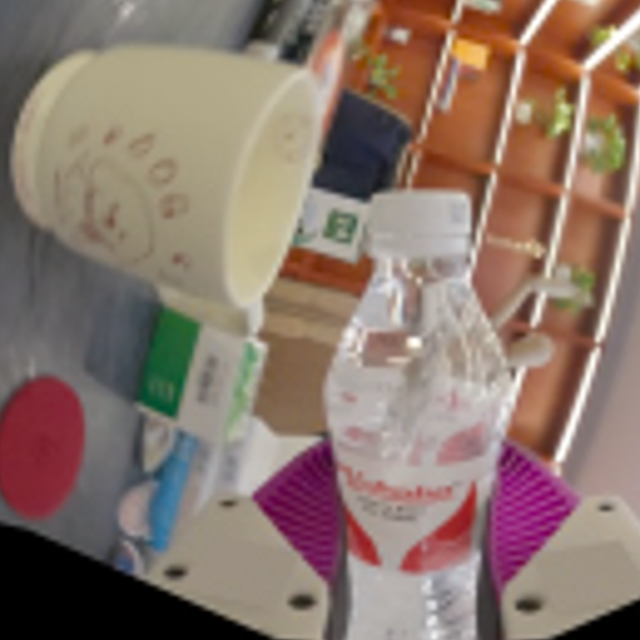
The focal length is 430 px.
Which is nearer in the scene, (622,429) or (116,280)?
(116,280)

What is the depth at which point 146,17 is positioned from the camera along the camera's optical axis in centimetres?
17.0

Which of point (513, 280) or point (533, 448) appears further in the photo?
point (533, 448)

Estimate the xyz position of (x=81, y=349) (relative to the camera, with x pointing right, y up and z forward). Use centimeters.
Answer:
(-14.1, -2.2, 22.4)

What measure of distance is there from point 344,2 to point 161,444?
0.447 metres

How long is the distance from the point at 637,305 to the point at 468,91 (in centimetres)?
161.0

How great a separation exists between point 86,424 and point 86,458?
0.026 m

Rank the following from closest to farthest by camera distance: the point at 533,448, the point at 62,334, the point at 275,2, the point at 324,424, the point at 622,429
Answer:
the point at 62,334, the point at 275,2, the point at 324,424, the point at 622,429, the point at 533,448

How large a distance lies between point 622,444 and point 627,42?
220.5 cm

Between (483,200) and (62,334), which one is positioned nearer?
(62,334)

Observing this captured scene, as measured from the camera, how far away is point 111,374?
0.265 metres

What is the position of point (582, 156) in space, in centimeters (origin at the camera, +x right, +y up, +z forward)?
(146.6, 91.3, 200.4)

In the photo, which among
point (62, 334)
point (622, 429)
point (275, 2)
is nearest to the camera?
point (62, 334)

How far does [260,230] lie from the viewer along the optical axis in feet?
0.612

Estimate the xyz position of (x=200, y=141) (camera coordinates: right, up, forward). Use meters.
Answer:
(-0.034, 0.046, 0.107)

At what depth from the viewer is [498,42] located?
75.75 inches

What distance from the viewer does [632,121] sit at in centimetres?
193.8

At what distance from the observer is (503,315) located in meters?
0.372

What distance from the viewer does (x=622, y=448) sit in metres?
1.872

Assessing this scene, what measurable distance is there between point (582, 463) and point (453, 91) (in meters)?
2.400

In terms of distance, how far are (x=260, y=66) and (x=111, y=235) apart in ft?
0.229

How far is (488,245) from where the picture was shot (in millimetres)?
2257

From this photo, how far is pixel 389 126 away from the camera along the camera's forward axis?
0.927 metres
